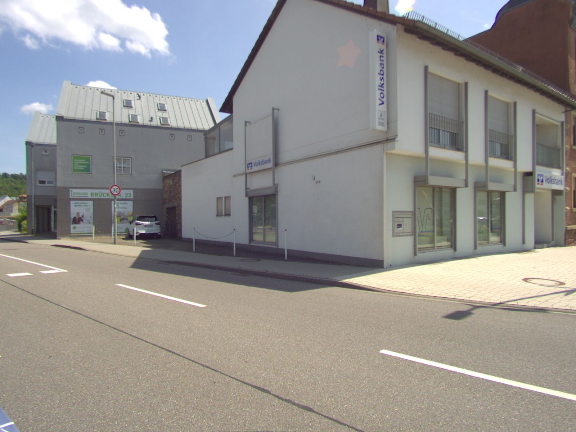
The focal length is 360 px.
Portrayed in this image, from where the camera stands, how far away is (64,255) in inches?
578

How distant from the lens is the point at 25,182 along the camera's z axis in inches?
1261

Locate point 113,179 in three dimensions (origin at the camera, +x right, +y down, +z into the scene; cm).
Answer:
(-1311, -267, 2608)

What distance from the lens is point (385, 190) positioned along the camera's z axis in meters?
9.64

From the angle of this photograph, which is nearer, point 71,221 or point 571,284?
point 571,284

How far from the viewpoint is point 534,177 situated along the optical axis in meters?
14.7

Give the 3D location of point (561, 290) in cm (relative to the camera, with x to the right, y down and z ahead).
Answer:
(522, 139, 730)

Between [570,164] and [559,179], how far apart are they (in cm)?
166

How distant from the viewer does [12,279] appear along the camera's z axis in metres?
8.39

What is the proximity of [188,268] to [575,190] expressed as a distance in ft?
58.9

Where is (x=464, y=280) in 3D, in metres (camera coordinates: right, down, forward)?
(3.91, 1.39, 8.31)

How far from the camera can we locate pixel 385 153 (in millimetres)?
9675

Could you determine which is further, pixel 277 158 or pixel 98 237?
pixel 98 237

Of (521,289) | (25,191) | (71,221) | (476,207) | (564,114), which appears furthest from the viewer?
(25,191)

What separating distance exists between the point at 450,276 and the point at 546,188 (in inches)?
467

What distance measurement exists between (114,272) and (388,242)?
760cm

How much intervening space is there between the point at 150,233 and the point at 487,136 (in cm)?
1923

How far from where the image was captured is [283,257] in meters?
13.2

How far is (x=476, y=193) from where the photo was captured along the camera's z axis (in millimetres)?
12547

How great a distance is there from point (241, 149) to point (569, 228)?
48.9ft

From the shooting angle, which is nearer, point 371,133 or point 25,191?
point 371,133

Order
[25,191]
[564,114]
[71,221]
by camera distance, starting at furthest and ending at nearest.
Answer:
1. [25,191]
2. [71,221]
3. [564,114]

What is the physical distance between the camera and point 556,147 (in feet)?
53.2
